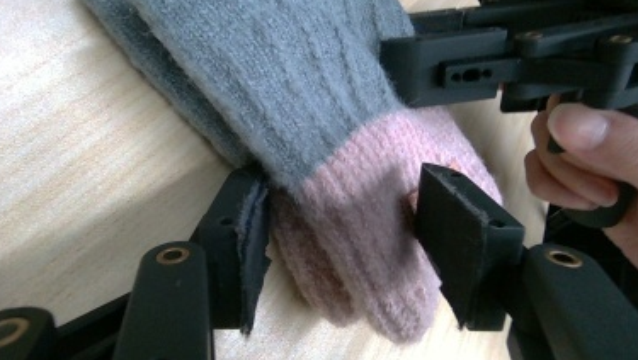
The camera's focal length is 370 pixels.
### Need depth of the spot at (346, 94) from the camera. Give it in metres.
About 0.116 m

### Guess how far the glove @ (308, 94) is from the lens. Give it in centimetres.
About 10.8 cm

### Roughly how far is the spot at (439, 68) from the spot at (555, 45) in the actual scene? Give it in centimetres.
About 3.4 cm

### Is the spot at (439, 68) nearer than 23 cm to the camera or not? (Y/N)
Y

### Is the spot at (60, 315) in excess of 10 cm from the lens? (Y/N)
N

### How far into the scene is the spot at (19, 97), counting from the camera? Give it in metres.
About 0.077 m

